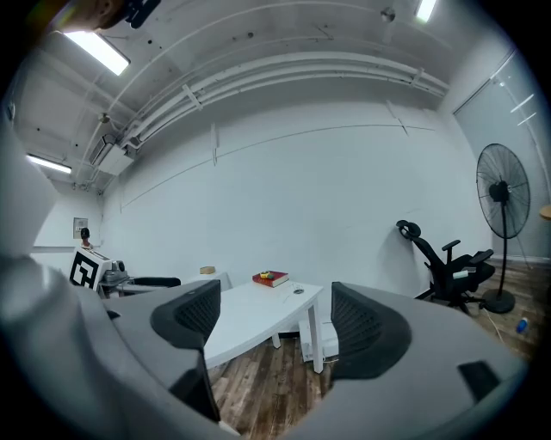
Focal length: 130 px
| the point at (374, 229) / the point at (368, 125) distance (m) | 1.29 |
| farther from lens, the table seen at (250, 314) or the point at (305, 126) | point at (305, 126) |
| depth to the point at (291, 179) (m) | 1.28 |
